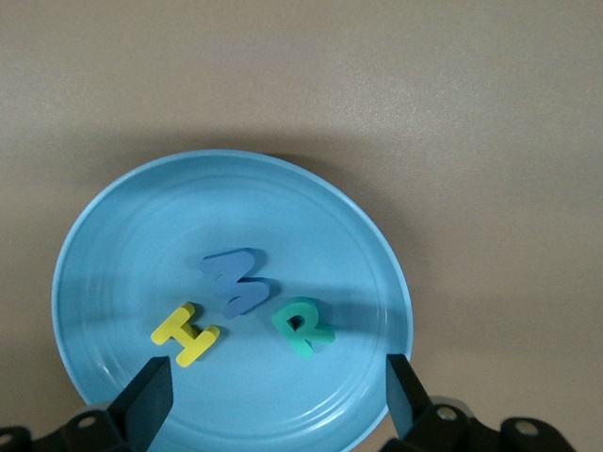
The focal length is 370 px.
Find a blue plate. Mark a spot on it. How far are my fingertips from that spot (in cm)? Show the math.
Where the fingertips would meet: at (279, 360), depth ≈ 16.4 cm
Blue plate: at (250, 395), depth ≈ 22.9 cm
Forward = object depth - fingertip depth = 22.9 - 16.4 = 6.5 cm
Right of the fingertips ≈ -2.3 cm
Down from the fingertips ≈ 4.6 cm
Distance = √(forward² + right² + down²) = √(6.5² + (-2.3)² + 4.6²) = 8.3 cm
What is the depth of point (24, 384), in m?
0.24
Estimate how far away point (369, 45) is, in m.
0.18
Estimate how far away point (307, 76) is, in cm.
18.9
